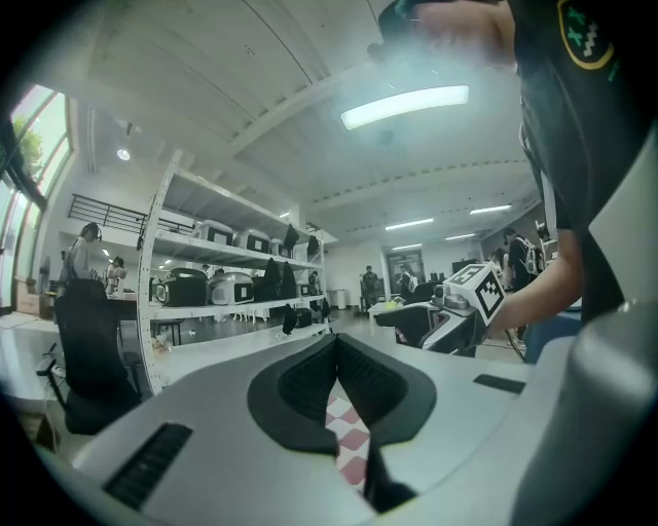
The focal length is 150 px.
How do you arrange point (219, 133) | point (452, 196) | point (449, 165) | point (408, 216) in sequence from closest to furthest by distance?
1. point (219, 133)
2. point (449, 165)
3. point (452, 196)
4. point (408, 216)

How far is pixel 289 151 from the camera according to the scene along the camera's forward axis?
1826 millimetres

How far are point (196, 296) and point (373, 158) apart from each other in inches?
104.01

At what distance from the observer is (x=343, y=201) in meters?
2.999

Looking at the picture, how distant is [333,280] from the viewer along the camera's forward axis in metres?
5.753

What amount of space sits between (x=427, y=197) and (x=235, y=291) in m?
3.901

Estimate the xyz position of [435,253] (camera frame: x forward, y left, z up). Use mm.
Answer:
(5546, -4179, 261)

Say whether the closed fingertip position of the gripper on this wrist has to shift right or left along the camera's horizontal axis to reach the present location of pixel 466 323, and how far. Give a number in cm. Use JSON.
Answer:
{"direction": "right", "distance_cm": 16.9}

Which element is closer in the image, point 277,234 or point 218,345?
point 218,345

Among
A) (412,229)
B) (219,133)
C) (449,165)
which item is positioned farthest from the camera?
(412,229)

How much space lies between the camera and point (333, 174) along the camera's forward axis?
2.372 metres

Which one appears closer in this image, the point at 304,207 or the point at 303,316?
the point at 303,316

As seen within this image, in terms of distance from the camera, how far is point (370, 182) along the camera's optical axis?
8.590ft

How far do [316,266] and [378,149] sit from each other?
1881 mm

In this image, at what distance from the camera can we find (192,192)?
881 millimetres

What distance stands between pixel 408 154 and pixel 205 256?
2843 mm

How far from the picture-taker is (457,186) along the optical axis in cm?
255.3

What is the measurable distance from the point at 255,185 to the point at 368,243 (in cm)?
432.7

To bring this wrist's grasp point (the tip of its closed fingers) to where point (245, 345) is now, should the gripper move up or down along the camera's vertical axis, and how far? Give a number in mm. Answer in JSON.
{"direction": "down", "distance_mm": 719}

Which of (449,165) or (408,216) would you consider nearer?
(449,165)

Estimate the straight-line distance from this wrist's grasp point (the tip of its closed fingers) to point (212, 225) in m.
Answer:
1.335

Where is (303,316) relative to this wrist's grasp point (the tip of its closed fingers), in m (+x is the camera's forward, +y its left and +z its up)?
(1.895, 0.375, -0.720)

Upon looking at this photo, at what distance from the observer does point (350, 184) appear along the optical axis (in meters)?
2.676

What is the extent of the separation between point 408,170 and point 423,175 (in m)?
0.340

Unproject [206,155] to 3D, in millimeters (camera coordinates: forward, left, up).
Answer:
(1341, 1486, 1243)

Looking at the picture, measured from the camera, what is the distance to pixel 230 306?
0.943 m

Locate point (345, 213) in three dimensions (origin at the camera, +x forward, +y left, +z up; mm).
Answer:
(3737, -368, 1156)
